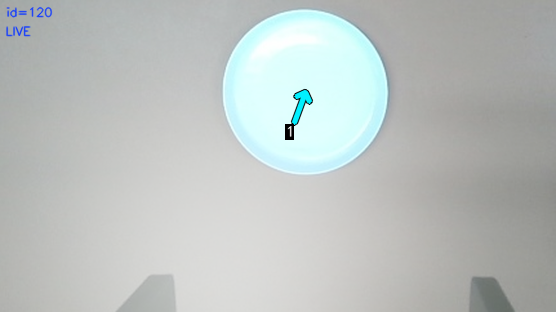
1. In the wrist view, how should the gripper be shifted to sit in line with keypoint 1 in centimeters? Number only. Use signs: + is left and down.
[4.6, -5.4]
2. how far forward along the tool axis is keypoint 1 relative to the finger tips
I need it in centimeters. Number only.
41.9
